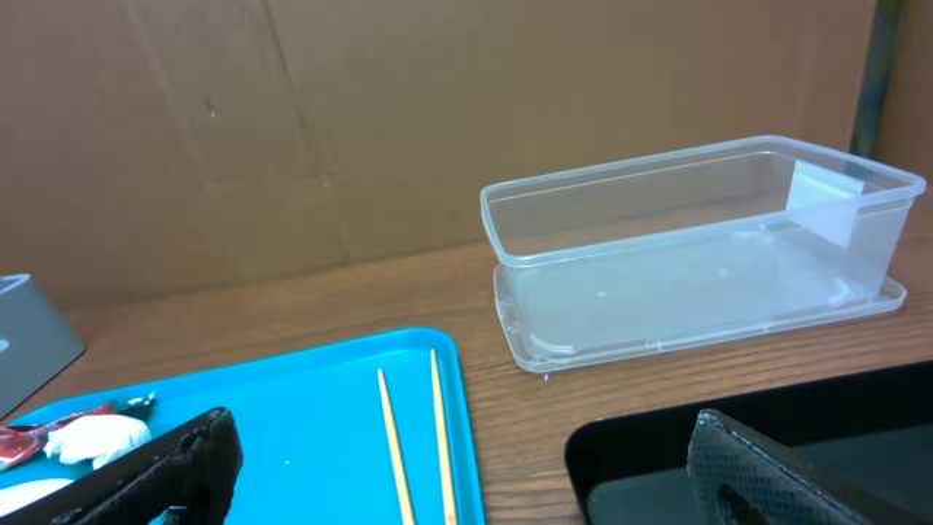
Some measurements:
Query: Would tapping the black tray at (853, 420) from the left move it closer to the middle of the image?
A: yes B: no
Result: B: no
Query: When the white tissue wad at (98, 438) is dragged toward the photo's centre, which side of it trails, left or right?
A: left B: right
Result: A: left
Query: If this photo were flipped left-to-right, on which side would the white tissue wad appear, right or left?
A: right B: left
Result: A: right
